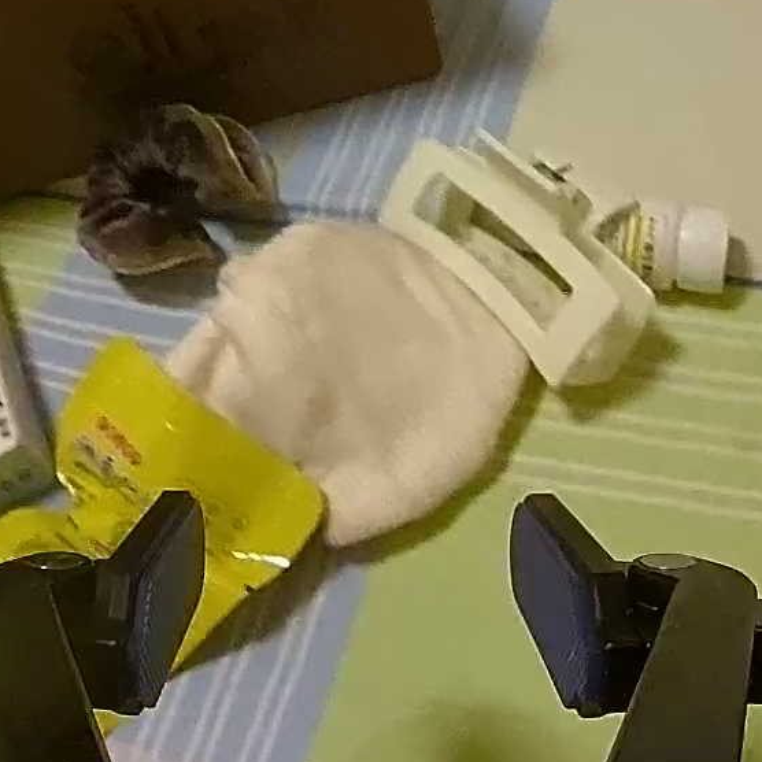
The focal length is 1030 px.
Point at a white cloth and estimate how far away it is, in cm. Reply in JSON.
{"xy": [340, 347], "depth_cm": 25.7}
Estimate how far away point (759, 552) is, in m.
0.241
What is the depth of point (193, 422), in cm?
25.4
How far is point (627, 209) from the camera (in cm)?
27.8
